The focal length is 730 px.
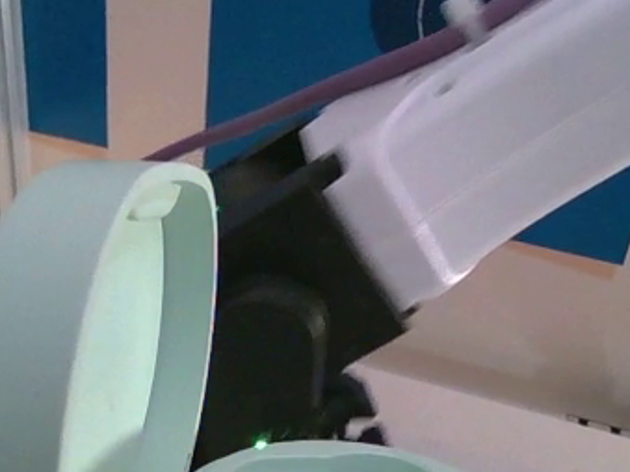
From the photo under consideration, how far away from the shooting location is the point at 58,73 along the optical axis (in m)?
0.776

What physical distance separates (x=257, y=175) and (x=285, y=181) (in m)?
0.029

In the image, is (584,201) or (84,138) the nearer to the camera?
(584,201)

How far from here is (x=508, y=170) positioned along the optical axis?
203mm

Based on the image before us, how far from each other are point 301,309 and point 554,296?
1.759ft

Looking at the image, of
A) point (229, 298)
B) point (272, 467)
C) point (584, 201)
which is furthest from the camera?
point (584, 201)

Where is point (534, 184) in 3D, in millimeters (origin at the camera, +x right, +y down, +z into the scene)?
(62, -14, 205)

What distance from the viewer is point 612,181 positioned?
2.051 feet

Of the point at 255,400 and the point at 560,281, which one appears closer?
the point at 255,400

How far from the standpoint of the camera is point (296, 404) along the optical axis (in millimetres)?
203

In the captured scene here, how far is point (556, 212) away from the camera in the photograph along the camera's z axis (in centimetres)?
65.1

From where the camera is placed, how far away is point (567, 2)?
19.9 cm

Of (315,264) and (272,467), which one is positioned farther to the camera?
(315,264)

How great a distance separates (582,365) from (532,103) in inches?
21.91

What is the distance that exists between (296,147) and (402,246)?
0.177ft

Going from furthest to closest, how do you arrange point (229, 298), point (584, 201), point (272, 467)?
1. point (584, 201)
2. point (229, 298)
3. point (272, 467)

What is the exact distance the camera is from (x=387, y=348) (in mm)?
755

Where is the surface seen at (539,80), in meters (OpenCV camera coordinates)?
(0.060, -0.041, 0.195)

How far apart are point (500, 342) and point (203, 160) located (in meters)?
0.339

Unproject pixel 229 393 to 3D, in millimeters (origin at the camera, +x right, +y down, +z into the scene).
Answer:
(-23, 43, 200)

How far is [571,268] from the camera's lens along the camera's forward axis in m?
0.663

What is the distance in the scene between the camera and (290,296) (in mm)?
194
